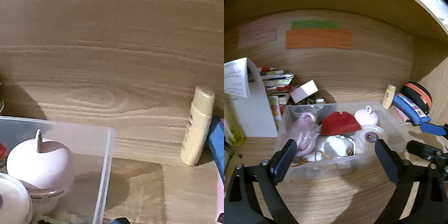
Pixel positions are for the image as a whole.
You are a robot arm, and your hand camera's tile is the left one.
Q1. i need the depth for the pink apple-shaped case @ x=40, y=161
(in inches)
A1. 8.2

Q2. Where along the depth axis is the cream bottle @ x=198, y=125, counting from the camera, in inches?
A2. 12.5

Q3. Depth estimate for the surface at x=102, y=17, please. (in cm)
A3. 32.4

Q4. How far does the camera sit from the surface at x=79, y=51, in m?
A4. 0.344

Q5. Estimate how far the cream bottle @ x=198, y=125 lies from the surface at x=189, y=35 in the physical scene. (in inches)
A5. 4.5

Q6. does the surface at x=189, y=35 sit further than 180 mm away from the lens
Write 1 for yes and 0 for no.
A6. 1

